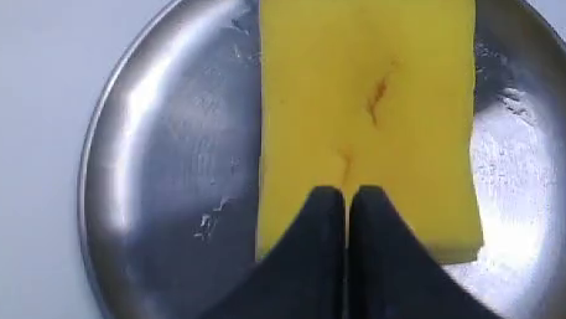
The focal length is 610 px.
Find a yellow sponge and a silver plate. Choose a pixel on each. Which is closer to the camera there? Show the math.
Yellow sponge: at (367, 118), depth ≈ 25.9 cm
Silver plate: at (155, 168), depth ≈ 32.0 cm
Compare the depths: 25.9 < 32.0
Answer: yellow sponge
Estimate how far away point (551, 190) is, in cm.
30.2
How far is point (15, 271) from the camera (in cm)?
30.7
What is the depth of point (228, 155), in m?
0.32
